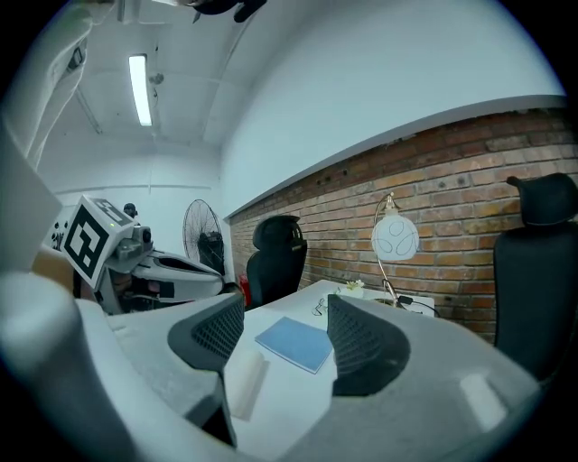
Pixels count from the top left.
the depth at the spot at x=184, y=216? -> 232 centimeters
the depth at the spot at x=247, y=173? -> 147 centimeters
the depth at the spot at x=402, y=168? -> 48 centimeters
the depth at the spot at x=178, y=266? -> 16 centimeters
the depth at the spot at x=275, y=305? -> 58 centimeters
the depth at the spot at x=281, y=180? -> 97 centimeters
